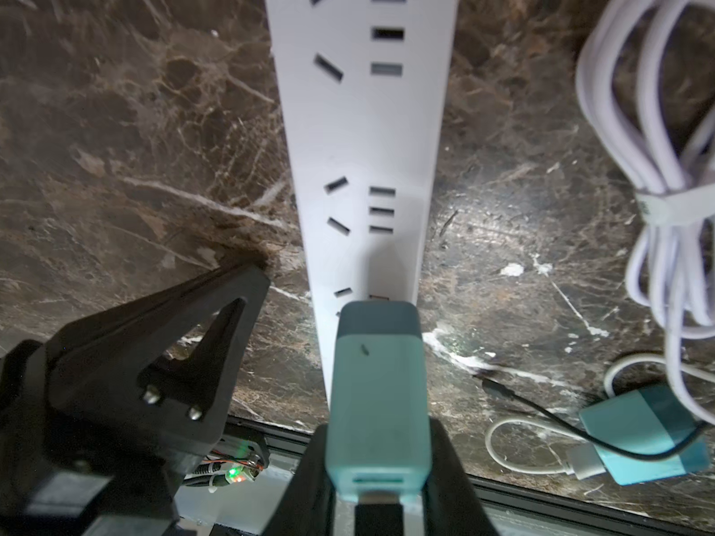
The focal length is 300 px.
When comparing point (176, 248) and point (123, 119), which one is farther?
point (176, 248)

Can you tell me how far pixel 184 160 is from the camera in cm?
13.7

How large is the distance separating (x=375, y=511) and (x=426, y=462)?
19mm

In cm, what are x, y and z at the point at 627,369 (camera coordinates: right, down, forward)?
(14.3, 5.0, 14.8)

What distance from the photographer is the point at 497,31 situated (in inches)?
3.31

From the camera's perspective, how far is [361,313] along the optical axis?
0.095 metres

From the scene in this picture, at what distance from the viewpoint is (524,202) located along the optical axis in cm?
11.1

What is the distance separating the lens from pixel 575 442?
198 mm

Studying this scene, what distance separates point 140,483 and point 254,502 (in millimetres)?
447

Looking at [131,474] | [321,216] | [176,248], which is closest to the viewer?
[321,216]

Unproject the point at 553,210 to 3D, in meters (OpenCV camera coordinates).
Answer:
(0.076, -0.021, 0.110)

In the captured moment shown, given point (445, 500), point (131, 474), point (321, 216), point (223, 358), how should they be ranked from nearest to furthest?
1. point (445, 500)
2. point (321, 216)
3. point (131, 474)
4. point (223, 358)

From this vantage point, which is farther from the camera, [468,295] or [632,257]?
[468,295]

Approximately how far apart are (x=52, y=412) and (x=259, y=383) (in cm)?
14.9

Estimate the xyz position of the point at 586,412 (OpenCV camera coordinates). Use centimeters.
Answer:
(13.1, 7.7, 16.3)

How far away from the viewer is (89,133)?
0.141m

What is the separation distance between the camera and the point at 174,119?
0.126 metres

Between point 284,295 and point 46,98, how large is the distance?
127mm

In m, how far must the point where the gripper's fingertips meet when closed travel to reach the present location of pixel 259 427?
0.247

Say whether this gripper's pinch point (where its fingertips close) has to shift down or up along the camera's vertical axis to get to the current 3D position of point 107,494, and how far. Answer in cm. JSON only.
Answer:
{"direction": "down", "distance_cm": 2.0}

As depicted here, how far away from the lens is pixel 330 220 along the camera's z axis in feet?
0.327

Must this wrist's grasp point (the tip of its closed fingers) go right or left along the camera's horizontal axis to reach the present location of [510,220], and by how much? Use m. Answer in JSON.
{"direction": "right", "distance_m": 0.054}

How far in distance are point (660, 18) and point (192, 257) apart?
20.0 centimetres

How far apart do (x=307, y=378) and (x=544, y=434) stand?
0.568 feet

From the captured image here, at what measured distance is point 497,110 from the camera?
0.314 ft

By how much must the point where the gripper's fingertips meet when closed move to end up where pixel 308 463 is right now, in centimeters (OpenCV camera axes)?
(-2.0, -0.5, -2.0)
